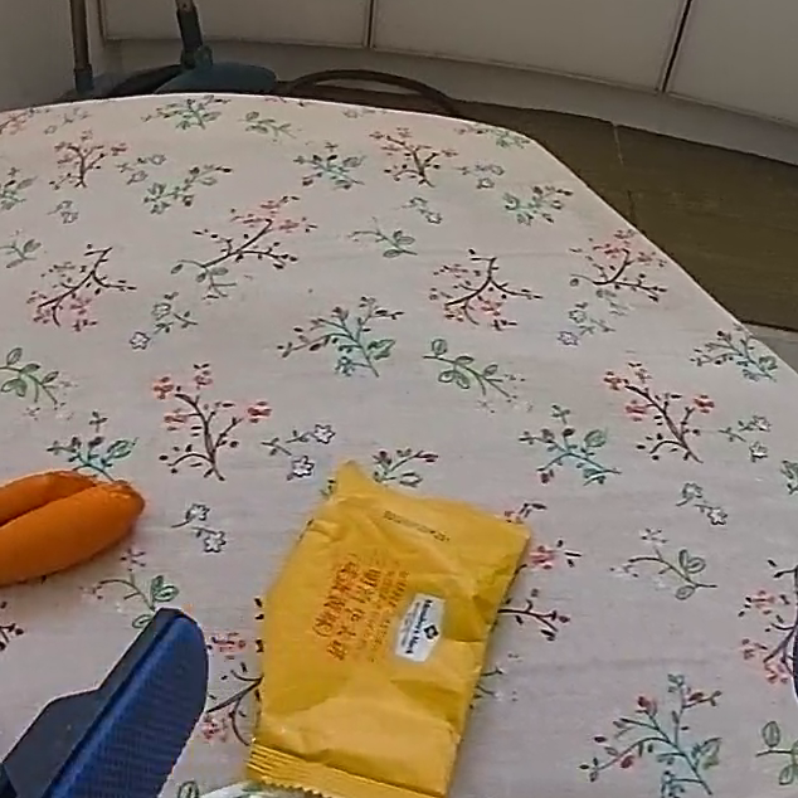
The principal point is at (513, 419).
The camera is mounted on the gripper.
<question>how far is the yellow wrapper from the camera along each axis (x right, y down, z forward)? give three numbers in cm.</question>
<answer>[-4.0, 6.8, 25.0]</answer>
